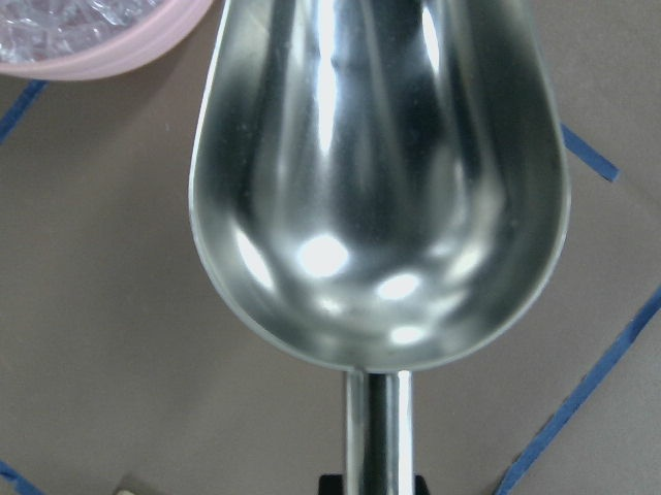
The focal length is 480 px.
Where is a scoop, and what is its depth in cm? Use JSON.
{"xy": [379, 198], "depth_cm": 12.7}
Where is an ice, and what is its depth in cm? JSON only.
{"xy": [39, 30], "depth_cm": 24.4}
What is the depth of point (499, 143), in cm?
13.5
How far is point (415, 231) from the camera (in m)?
0.127
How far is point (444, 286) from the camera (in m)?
0.126
